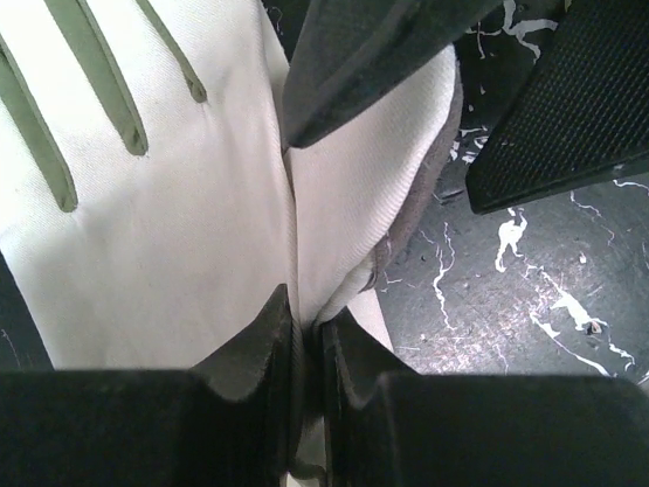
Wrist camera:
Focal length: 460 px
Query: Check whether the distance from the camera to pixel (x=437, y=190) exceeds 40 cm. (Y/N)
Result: N.
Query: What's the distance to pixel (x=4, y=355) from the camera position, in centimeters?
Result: ~18.8 cm.
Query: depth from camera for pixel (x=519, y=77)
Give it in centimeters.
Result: ~18.1 cm.
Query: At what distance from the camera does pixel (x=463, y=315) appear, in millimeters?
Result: ~185 mm.
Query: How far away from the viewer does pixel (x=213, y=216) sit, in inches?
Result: ~7.2 in.
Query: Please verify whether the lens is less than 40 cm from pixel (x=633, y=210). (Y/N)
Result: Y.
